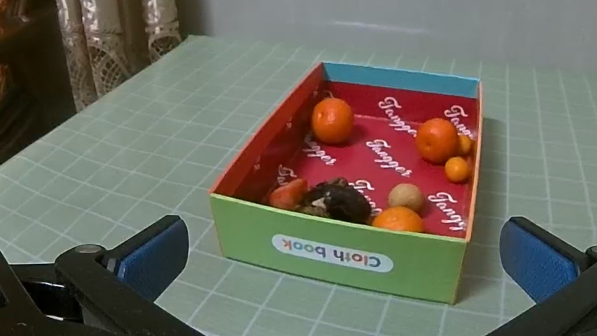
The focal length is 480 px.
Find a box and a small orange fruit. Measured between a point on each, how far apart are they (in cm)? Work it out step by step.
Box: at (390, 100), depth ≈ 50.6 cm
Small orange fruit: at (394, 216), depth ≈ 31.9 cm
Offset in the image plane ≈ 8.2 cm
Depth offset = 50.6 - 31.9 = 18.7 cm
Distance = √(offset in the image plane² + depth offset²) = √(8.2² + 18.7²) = 20.4 cm
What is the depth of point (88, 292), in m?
0.07
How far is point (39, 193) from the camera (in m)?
0.39
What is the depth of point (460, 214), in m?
0.37
